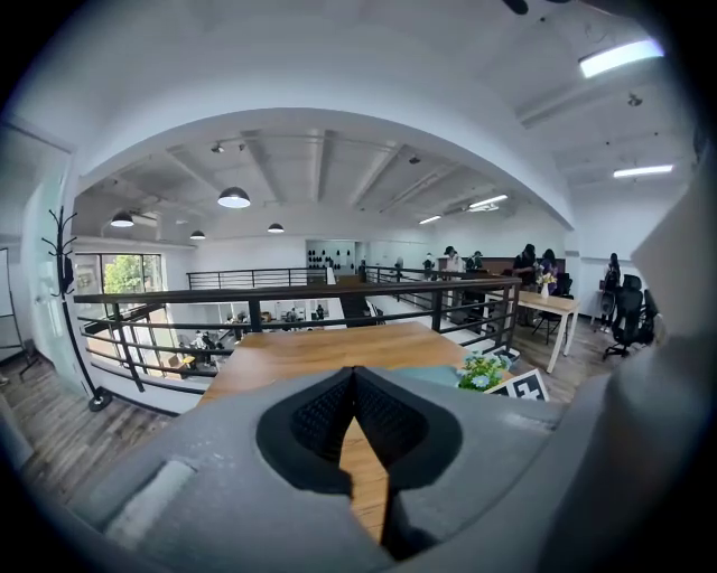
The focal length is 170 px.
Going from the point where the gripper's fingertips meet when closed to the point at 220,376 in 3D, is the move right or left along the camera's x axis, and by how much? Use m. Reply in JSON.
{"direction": "left", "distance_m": 0.485}

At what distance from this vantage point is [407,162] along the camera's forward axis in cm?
362.1

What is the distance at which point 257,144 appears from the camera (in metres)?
2.755

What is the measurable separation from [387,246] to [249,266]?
18.045ft

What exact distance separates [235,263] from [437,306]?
23.293ft

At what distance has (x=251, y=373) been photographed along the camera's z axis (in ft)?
1.678

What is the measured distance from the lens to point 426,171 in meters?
3.912

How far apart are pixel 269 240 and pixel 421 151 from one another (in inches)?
226.98

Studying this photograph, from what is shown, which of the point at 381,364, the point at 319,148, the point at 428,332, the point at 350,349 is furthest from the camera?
the point at 319,148

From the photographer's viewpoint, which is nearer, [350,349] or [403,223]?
[350,349]

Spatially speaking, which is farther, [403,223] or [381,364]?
[403,223]

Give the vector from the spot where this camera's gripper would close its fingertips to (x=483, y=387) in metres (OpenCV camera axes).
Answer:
(0.251, 0.157, 0.156)

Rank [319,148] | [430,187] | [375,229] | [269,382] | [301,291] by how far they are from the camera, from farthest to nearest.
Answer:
[375,229] → [430,187] → [319,148] → [301,291] → [269,382]

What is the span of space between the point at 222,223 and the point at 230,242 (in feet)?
2.643

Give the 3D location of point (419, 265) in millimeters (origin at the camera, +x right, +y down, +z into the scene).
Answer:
(2628, -804, 6772)

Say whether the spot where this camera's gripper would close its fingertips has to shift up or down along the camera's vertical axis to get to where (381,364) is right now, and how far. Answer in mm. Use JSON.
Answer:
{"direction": "down", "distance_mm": 252}

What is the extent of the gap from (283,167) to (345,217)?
10.031 feet

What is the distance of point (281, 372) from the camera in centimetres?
54.1

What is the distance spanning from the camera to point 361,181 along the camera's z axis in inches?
195.10

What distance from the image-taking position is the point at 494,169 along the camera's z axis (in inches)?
51.32

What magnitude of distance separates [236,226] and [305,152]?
4020 millimetres

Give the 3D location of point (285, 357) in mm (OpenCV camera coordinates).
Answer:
(-293, 299, 637)

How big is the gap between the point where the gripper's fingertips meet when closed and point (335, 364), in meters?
0.573

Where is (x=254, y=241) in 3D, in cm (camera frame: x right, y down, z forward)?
(-389.1, -169.2, 584.8)

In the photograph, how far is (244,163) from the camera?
3231 mm

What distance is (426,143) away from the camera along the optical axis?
3.779 feet

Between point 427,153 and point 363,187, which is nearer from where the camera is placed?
point 427,153
